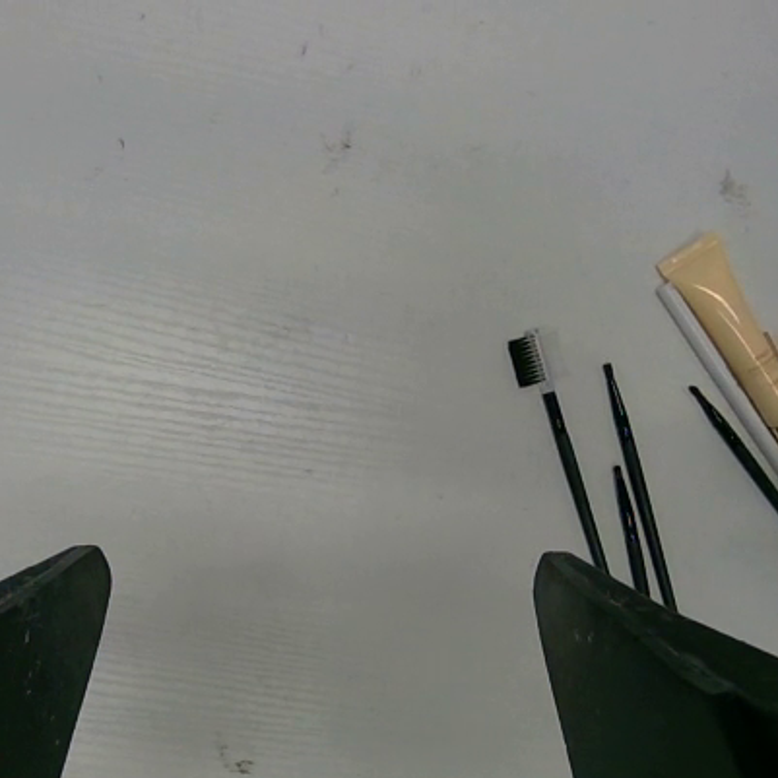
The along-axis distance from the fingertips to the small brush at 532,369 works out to 0.18 m.
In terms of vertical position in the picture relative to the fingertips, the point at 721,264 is further up.
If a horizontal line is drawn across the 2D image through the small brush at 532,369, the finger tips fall below it.
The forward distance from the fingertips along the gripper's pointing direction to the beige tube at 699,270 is 0.22 m.
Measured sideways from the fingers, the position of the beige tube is 0.17 m to the right.
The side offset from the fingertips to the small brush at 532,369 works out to 0.09 m to the right.
